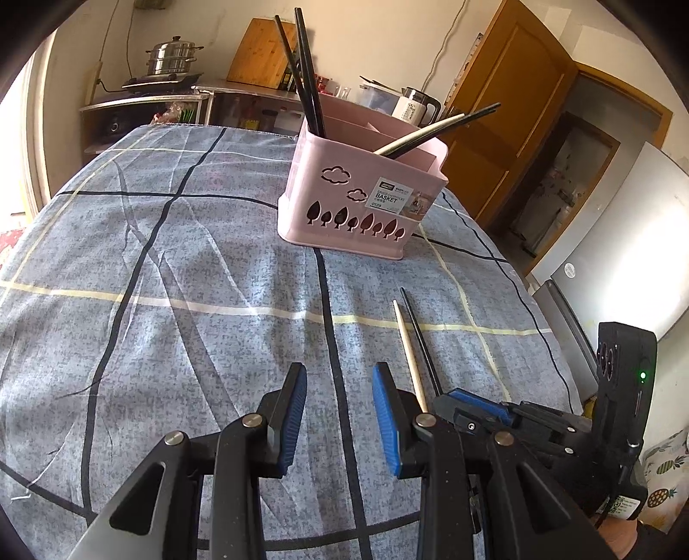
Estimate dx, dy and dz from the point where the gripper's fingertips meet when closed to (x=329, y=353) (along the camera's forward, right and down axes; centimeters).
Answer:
(5.9, -0.8, 0.3)

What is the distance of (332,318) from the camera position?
21.2 cm

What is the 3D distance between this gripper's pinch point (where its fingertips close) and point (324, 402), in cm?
4.6

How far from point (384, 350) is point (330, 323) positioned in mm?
49

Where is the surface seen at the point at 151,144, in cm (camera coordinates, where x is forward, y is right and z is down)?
(31.0, -33.0, -27.4)

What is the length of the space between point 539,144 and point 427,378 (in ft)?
6.593

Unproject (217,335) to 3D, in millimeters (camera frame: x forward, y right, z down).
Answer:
(164, -84, 23)

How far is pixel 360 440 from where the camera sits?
0.504ft

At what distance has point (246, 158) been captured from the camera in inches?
13.81

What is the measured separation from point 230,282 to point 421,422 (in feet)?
0.572

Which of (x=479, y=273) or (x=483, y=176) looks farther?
(x=483, y=176)

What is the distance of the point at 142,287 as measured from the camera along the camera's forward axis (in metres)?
0.162

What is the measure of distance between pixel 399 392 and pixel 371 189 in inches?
7.56

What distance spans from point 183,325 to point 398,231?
0.748ft

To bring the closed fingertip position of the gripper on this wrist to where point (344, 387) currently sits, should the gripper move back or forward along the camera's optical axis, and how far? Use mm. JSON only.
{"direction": "forward", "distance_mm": 45}

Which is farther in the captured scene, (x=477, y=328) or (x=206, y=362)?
(x=477, y=328)

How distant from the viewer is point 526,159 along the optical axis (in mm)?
1305

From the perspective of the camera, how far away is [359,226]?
0.265 metres

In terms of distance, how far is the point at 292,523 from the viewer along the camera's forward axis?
105mm

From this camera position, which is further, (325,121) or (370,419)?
(325,121)

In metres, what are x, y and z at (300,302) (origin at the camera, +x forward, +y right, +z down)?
(0.211, -0.032, 0.001)

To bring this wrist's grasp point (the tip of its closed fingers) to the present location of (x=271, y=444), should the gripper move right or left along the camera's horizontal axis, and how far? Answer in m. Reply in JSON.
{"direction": "left", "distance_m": 0.021}

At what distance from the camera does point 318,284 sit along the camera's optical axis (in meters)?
0.229

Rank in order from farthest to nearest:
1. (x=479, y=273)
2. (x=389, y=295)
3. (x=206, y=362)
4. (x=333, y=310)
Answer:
(x=479, y=273)
(x=389, y=295)
(x=333, y=310)
(x=206, y=362)

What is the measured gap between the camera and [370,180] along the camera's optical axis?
22.2 cm

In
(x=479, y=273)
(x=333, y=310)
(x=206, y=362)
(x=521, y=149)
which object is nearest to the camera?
(x=206, y=362)

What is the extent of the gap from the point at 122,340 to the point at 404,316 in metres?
0.236
